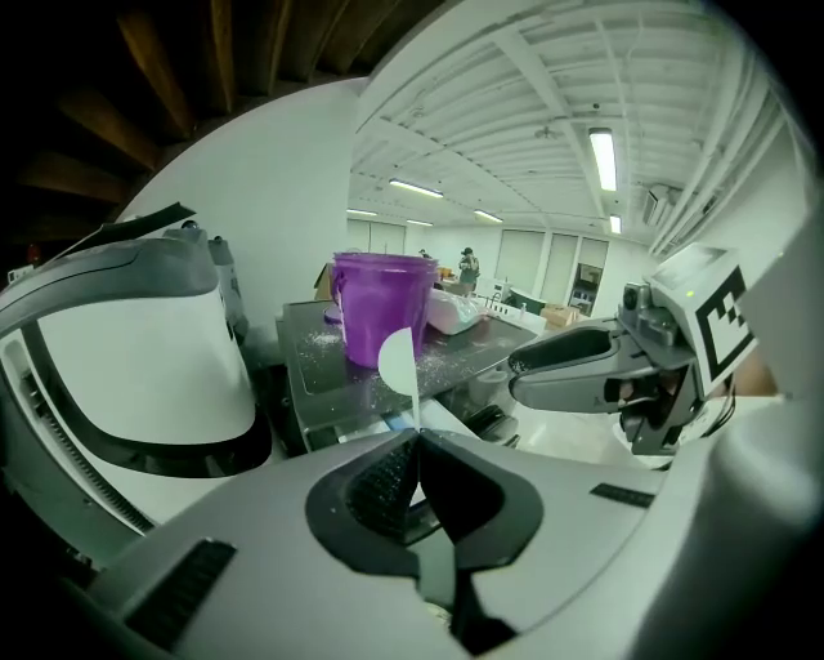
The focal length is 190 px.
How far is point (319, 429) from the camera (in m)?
0.183
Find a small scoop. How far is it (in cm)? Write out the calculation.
Location: (399, 364)
Edges: (383, 383), (416, 378)
Apparent size = √((416 - 383)² + (383 - 378)²) = 33 px
Physical size ≈ 2.3 cm
Distance from the camera = focal length · physical size / apparent size = 190 · 2.3 / 33 = 13.2 cm
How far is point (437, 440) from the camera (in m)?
0.097
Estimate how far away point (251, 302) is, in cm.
109.8
